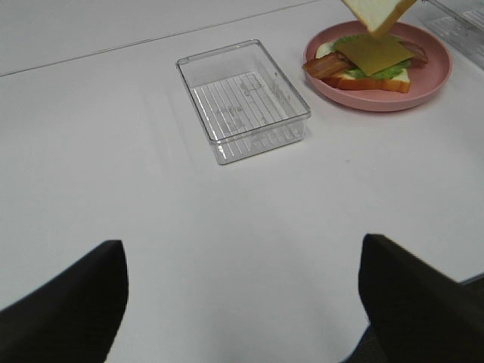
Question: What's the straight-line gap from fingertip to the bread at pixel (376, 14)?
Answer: 42.6 cm.

